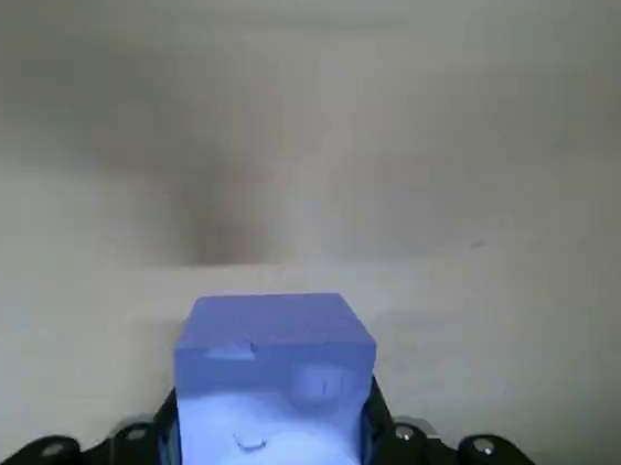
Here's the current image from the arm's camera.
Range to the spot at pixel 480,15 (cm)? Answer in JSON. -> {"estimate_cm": 26.9}
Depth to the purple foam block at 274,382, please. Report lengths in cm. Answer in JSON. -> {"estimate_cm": 12.2}
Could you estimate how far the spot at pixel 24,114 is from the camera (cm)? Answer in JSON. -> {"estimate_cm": 23.4}
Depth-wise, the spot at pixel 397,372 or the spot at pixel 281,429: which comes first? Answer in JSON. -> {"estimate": "spot at pixel 281,429"}
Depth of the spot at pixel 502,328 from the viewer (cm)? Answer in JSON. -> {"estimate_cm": 30.8}
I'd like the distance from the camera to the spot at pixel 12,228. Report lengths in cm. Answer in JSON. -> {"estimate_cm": 24.3}
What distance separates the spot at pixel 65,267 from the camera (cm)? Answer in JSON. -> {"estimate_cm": 25.1}
